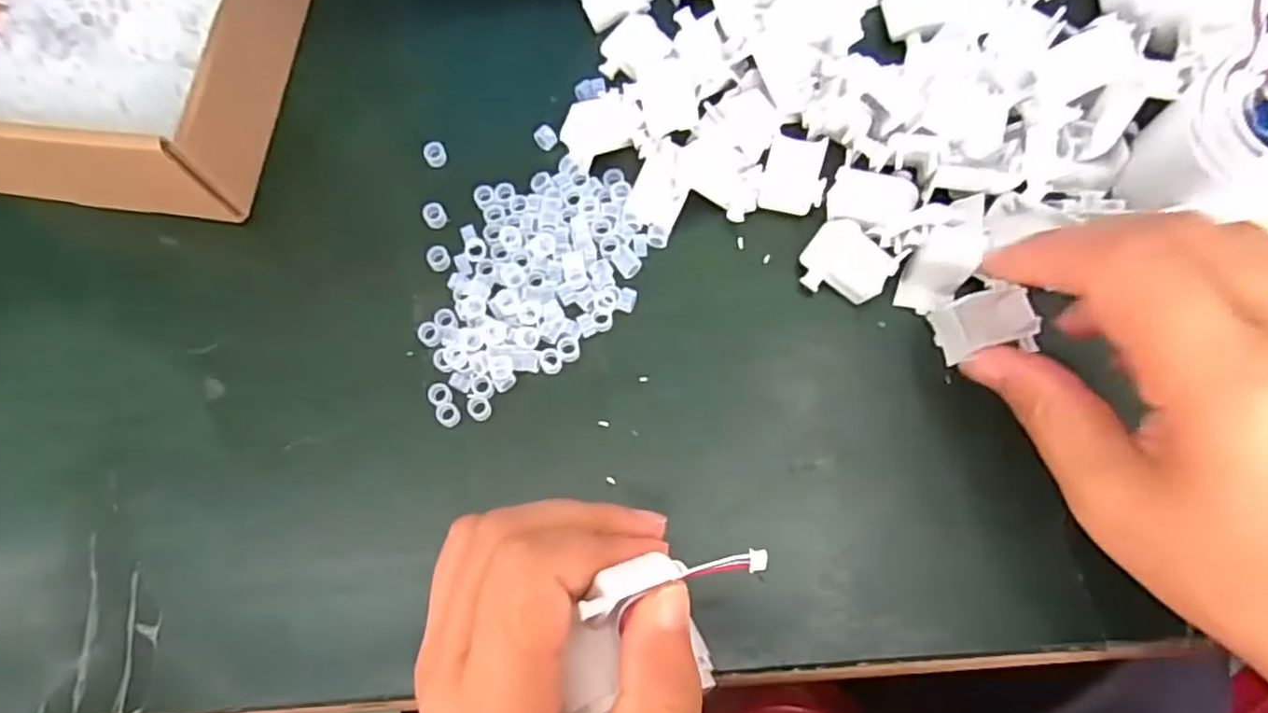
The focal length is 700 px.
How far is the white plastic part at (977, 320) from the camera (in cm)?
25.5
